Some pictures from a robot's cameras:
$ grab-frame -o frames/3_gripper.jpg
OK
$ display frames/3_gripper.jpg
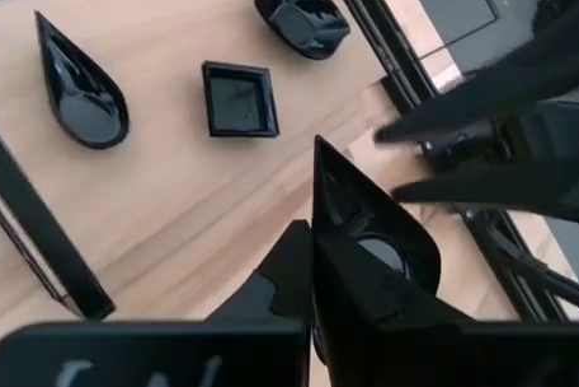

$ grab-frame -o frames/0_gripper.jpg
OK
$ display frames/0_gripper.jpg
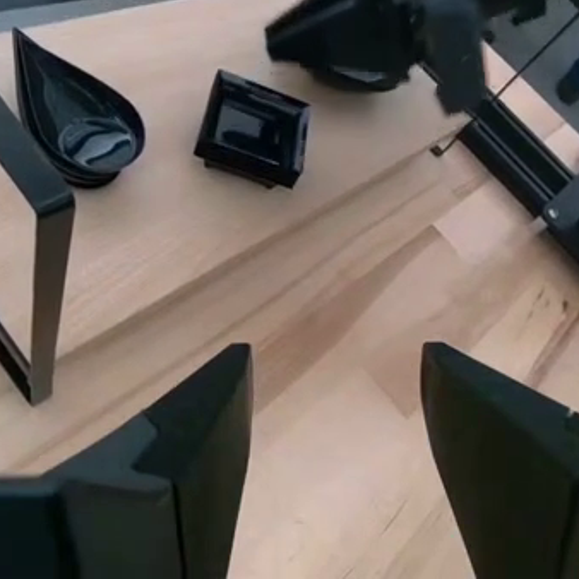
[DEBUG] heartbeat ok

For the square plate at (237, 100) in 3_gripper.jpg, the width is 5.8 centimeters.
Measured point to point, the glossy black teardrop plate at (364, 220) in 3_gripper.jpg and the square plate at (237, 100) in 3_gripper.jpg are 25.5 centimeters apart.
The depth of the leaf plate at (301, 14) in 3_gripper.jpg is 39.2 centimeters.
